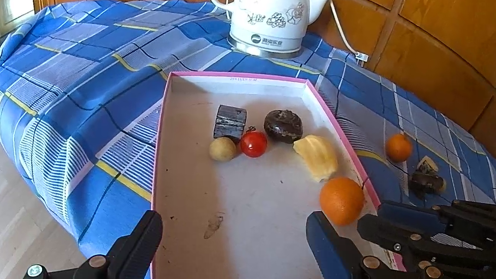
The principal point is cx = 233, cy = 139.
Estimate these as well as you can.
With axes x right, y down, z forward, give the vector in centimetres that goes from the camera to the white kettle. (6.7, -23.9, 34.6)
